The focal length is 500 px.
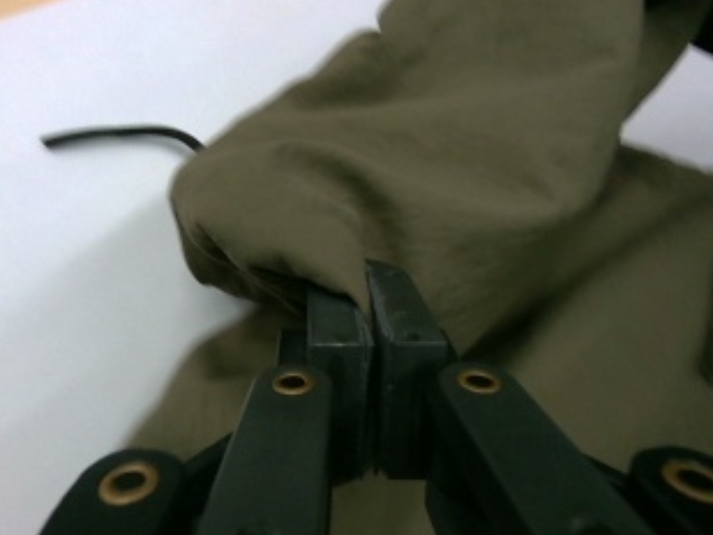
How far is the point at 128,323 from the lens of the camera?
0.662ft

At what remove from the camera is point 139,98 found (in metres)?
0.271

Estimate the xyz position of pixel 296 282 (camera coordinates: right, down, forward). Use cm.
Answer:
(-1.3, 0.3, 10.6)

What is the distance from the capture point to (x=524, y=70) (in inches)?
6.96

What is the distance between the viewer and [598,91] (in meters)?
0.171

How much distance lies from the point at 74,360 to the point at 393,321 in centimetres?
16.1

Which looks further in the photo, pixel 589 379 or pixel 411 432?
pixel 589 379

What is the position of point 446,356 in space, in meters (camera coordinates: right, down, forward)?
(0.014, 0.014, 0.079)

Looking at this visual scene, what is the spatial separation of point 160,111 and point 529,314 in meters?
0.215

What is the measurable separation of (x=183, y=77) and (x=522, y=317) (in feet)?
0.751

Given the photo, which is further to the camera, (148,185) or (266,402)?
(148,185)

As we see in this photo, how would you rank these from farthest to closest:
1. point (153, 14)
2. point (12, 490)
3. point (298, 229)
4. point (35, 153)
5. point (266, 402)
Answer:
point (153, 14)
point (35, 153)
point (12, 490)
point (298, 229)
point (266, 402)

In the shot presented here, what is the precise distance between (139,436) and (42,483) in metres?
0.036

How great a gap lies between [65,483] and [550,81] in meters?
0.216

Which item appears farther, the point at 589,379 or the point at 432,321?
the point at 589,379

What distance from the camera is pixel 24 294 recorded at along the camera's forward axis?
200 mm

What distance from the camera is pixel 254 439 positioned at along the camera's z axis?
59mm

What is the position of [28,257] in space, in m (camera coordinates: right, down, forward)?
(-0.145, -0.005, 0.209)

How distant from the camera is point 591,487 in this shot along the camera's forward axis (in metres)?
0.054

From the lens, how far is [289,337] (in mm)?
94

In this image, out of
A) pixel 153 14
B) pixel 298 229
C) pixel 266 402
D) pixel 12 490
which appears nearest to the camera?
pixel 266 402

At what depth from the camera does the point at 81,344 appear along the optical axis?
194 mm
